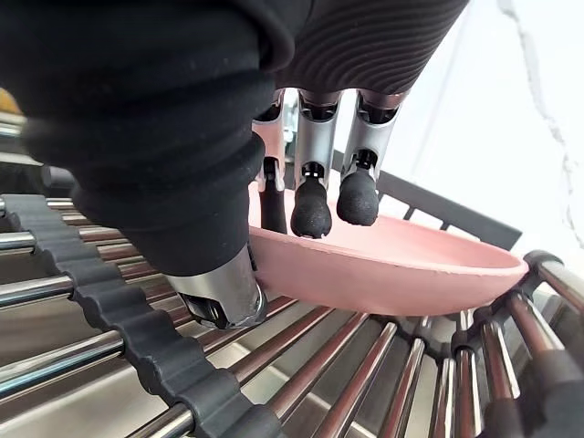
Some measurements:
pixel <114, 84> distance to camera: 4.1 cm
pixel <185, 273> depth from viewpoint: 7.1 cm
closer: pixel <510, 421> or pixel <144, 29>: pixel <144, 29>
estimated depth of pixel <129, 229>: 5.7 cm
